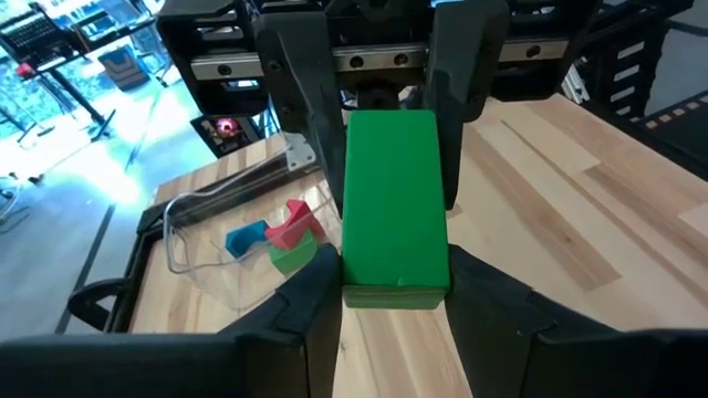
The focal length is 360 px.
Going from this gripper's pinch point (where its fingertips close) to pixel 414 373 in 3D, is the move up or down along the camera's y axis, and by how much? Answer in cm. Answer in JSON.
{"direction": "down", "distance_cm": 14.2}

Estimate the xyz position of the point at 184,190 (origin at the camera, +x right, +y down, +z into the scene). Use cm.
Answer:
(-35.4, -2.5, 72.9)

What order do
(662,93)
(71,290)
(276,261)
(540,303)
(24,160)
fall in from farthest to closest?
(24,160) → (71,290) → (662,93) → (276,261) → (540,303)

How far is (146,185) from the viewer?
2.796m

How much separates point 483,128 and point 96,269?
8.227 feet

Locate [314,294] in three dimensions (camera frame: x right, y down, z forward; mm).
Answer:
(-9, 19, 73)

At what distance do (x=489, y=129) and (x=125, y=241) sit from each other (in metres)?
2.498

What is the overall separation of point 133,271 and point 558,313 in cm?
64.3

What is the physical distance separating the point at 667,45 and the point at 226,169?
220.2cm

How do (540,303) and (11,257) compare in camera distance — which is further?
(11,257)

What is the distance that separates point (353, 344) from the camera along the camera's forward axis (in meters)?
0.379

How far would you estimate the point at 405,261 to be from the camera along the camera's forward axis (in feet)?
0.319

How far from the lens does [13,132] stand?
378.6cm

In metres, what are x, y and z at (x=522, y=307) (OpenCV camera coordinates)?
(0.031, 0.020, 0.067)

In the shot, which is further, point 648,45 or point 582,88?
point 648,45

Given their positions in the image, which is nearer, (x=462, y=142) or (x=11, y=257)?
(x=462, y=142)

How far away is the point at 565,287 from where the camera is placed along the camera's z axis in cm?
34.5

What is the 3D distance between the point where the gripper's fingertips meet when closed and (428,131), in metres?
0.045

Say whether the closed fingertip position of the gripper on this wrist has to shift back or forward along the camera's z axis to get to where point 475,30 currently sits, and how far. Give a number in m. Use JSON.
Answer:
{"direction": "forward", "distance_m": 0.027}

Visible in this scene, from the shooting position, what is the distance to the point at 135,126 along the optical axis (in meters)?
3.865

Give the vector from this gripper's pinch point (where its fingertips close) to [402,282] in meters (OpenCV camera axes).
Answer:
(0.002, 0.002, -0.015)

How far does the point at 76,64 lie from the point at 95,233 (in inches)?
97.79

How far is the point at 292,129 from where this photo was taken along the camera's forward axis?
0.179 m

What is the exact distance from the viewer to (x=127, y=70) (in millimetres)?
4139

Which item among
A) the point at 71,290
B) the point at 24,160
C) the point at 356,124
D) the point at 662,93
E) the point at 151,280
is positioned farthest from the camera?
the point at 24,160

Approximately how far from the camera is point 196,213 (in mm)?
633

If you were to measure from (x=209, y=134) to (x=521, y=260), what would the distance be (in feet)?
6.492
